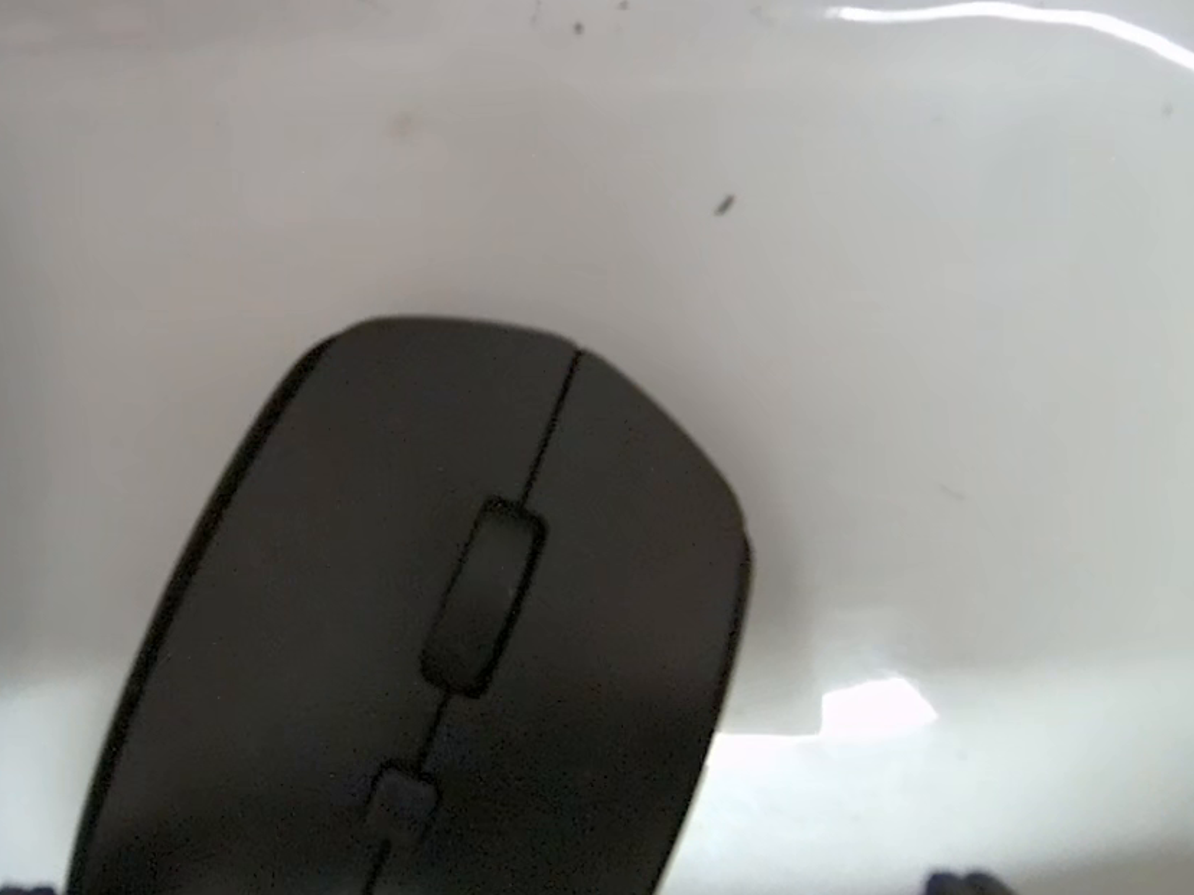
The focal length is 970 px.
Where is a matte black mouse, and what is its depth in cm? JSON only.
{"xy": [414, 725], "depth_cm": 9.4}
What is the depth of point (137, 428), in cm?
11.3
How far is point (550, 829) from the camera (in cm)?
9.4
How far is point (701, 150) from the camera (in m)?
0.10
